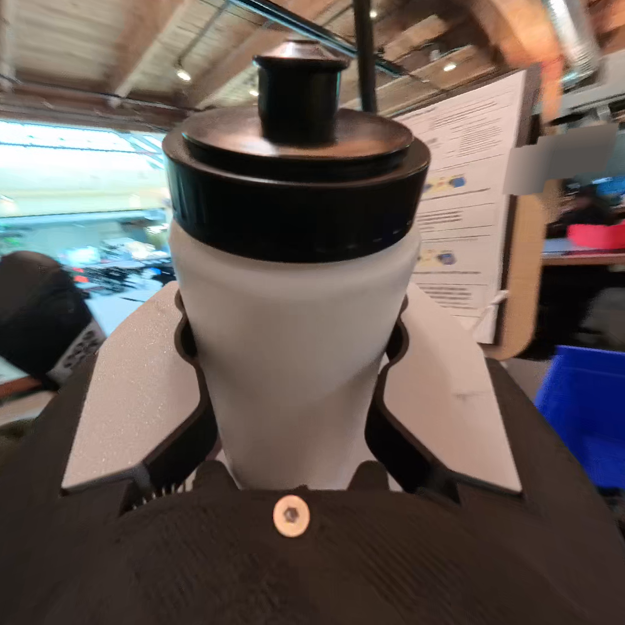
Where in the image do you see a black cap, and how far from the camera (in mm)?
[293,209], 57 mm

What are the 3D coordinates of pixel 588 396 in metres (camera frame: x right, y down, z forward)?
(0.316, 0.095, 0.388)

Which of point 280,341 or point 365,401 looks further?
point 365,401

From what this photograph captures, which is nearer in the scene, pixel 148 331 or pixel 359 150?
pixel 359 150

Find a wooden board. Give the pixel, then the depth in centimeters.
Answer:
(528, 269), 41.1 centimeters

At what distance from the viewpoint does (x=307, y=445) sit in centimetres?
10.4

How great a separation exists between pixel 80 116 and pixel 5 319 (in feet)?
19.716

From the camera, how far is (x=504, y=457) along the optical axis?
0.067m

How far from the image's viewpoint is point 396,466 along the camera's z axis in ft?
0.243

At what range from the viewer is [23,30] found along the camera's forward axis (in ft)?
9.691

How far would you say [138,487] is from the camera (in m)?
0.060

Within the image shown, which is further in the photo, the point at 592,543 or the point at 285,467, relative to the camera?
the point at 285,467

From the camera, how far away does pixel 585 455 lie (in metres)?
0.364

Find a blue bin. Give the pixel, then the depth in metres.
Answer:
(602, 410), 0.383 metres

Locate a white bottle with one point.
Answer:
(293, 350)

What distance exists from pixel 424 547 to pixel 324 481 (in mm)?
76

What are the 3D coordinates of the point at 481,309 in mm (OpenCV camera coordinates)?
(221, -5, 430)

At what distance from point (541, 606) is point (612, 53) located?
7747 millimetres

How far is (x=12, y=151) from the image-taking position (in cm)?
435.7

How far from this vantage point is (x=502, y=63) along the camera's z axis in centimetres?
412.0

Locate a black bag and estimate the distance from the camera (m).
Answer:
(21, 309), 0.119 m

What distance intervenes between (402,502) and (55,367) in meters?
0.181
